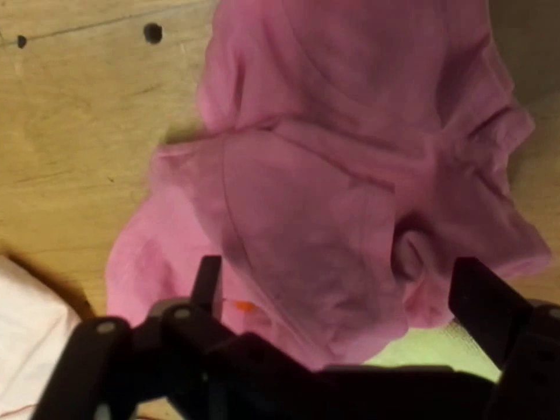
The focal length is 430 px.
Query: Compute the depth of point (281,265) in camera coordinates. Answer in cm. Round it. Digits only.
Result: 18
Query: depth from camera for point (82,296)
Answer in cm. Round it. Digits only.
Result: 28
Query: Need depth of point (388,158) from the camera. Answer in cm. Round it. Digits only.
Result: 21
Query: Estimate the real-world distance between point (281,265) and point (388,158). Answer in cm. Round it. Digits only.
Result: 7
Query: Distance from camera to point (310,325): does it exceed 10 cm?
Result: Yes.
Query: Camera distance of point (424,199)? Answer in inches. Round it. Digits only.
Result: 8
